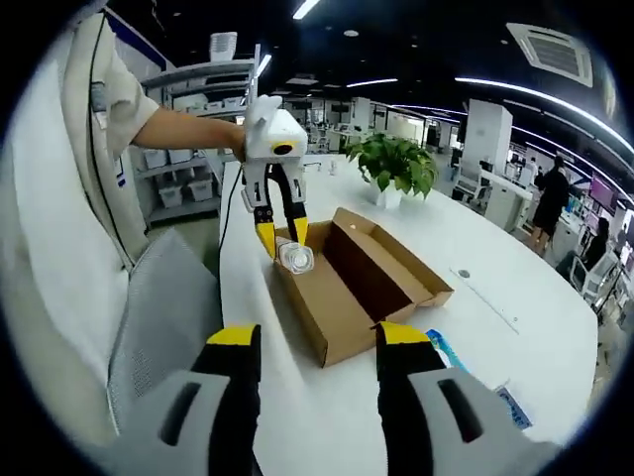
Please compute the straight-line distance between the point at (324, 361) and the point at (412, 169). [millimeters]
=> About 649 millimeters apart.
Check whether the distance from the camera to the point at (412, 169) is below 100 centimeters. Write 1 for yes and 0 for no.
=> 1
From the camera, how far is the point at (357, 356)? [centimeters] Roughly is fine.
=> Close to 30 centimeters.
